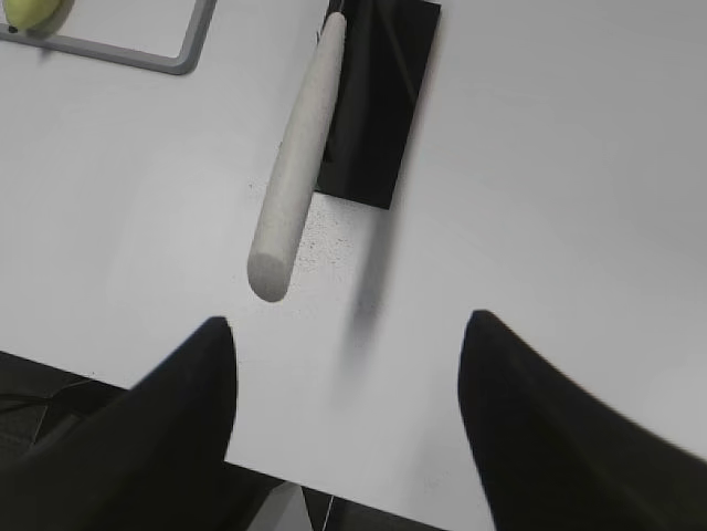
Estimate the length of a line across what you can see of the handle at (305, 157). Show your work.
True span ≈ 1.8 cm
Edge pixels: (280, 150), (320, 161)
Span in pixels = √((320 - 280)² + (161 - 150)²) = 41 px
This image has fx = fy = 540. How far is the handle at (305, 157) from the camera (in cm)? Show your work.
Distance from the camera = focal length · true span / span in pixels = 540 · 1.8 / 41 = 23.7 cm
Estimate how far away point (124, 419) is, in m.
0.08
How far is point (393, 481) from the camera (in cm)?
34.5
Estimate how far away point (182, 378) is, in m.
0.09
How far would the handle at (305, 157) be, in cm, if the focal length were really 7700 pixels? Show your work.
Distance from the camera = focal length · true span / span in pixels = 7700 · 1.8 / 41 = 338.0 cm
